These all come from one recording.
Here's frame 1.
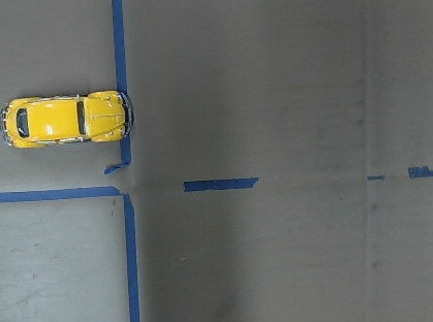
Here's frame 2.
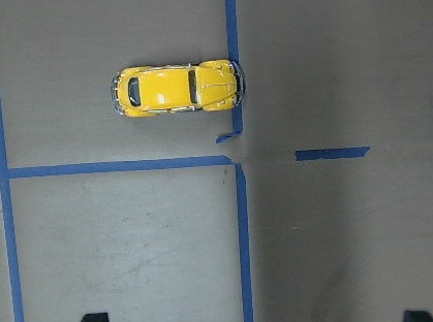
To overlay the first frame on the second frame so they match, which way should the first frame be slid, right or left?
right
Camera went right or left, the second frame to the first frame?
right
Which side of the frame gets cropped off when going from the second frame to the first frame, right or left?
left
